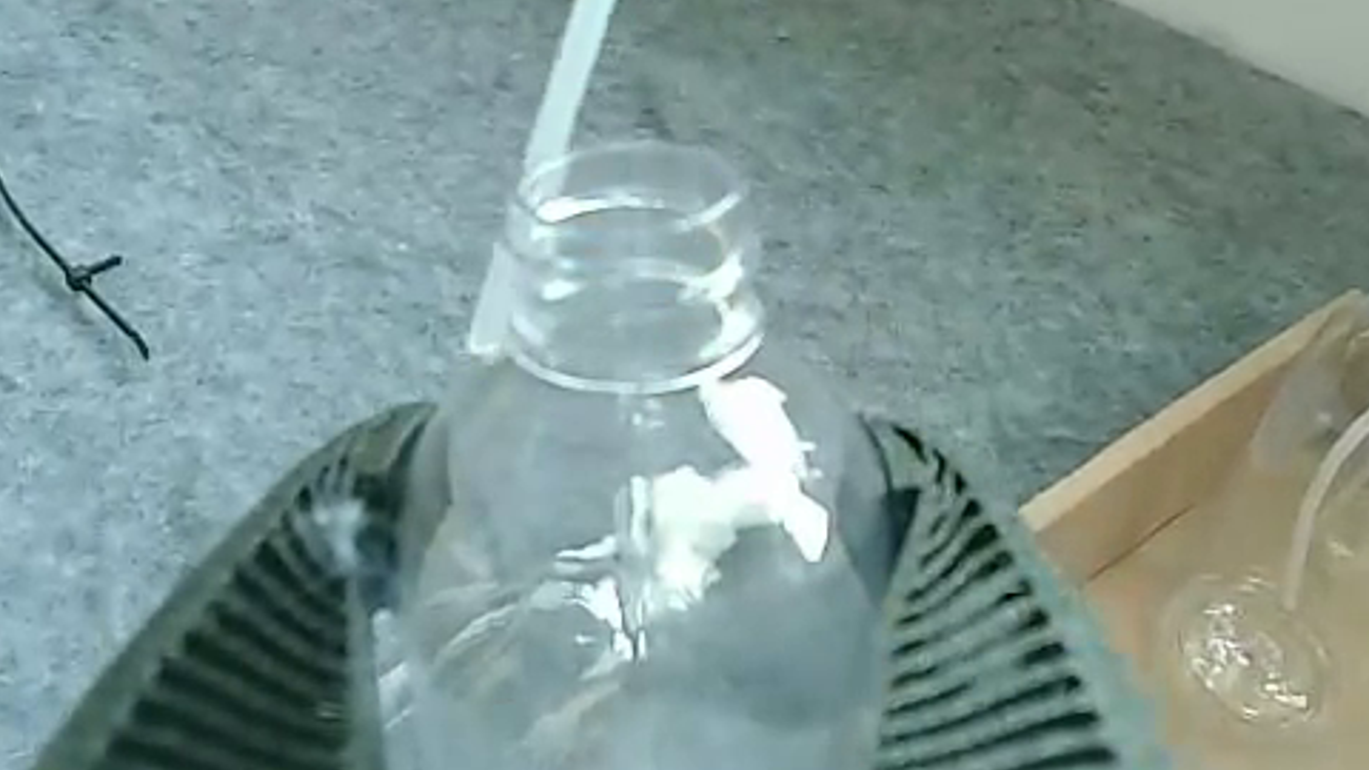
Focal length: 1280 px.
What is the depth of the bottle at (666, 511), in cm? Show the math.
Real size: about 4.1 cm
Opposite edges: (403, 511), (885, 511)
Apparent size = 885 - 403 = 482 px
Distance from the camera = focal length * real size / apparent size = 1280 * 4.1 / 482 = 10.9 cm
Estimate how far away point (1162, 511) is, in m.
0.28
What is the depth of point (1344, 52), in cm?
43.6
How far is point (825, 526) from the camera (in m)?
0.11
